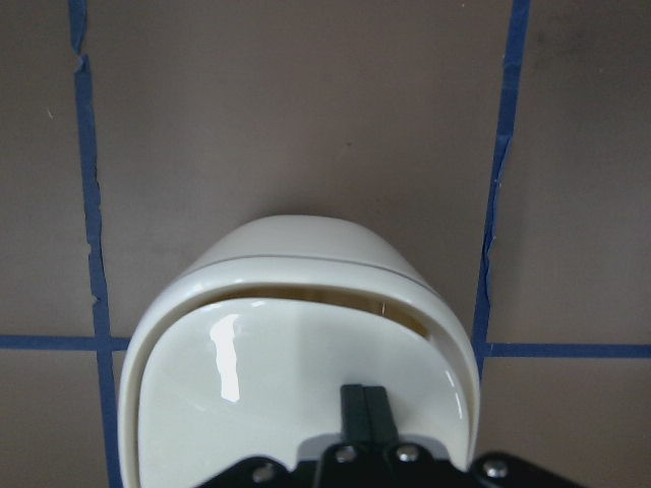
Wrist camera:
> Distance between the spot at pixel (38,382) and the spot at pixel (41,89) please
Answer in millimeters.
about 188 mm
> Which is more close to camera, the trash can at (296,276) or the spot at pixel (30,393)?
the trash can at (296,276)
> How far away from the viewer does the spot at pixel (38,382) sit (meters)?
about 0.310 m
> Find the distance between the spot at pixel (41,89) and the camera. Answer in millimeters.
about 264 mm
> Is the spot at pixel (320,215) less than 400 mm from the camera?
yes
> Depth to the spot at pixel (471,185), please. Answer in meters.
about 0.285 m
